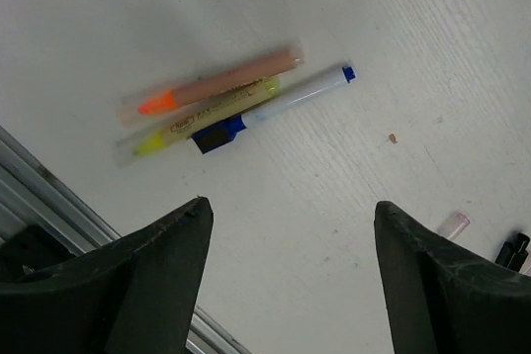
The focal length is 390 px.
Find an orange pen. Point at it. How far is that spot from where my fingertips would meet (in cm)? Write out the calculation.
Where the fingertips would meet: pixel (290, 208), depth ≈ 14.9 cm
Orange pen: pixel (287, 59), depth ≈ 21.5 cm
Forward = object depth − fingertip depth = 21.5 − 14.9 = 6.6 cm
Right of the fingertips ≈ -0.4 cm
Down from the fingertips ≈ -7.5 cm
Distance = √(forward² + right² + down²) = √(6.6² + (-0.4)² + (-7.5)²) = 10.0 cm
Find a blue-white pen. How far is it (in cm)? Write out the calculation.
Location: (217, 135)
Opposite edges: (196, 145), (353, 71)
Size in pixels = √((353 − 196)² + (145 − 71)²) = 174 px
Physical size ≈ 10.3 cm
Distance = focal length × physical size / size in pixels = 390 × 10.3 / 174 = 23.1 cm
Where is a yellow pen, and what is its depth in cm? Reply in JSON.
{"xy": [238, 101], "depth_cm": 22.3}
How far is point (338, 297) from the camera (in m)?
0.307
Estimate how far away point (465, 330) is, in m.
0.064
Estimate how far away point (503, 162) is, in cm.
24.3
